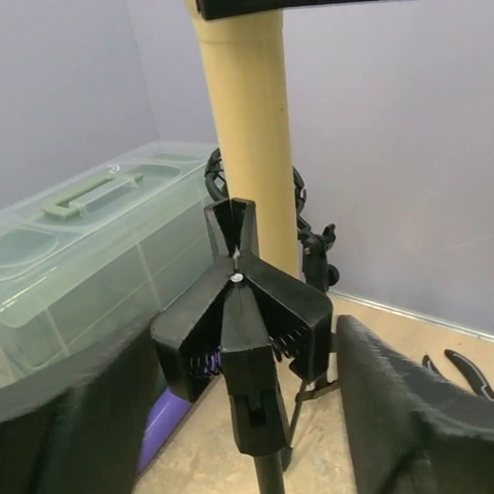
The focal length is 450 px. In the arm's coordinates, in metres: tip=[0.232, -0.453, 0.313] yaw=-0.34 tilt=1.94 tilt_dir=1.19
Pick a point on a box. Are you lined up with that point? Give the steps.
Box: pixel (18, 290)
Spot straight below the gripper: (248, 322)
Offset right in the picture ≈ -0.200 m
Offset up in the picture ≈ 0.173 m
Picture right, in the arm's axes = (cos(yaw), sin(yaw)) = (cos(-0.34), sin(-0.34)) = (0.943, -0.333)
Picture up, in the arm's axes = (-sin(yaw), cos(yaw)) = (0.333, 0.943)
Move = offset right × picture right + offset up × picture up = -0.200 × (0.943, -0.333) + 0.173 × (0.333, 0.943) = (-0.131, 0.230) m
Goal = tip + move = (0.232, -0.453) + (-0.131, 0.230) = (0.101, -0.223) m
Distance to move = √((-0.131)² + 0.230²) = 0.265 m
Lined up (within 0.02 m)? 0.265 ≥ 0.02, so no
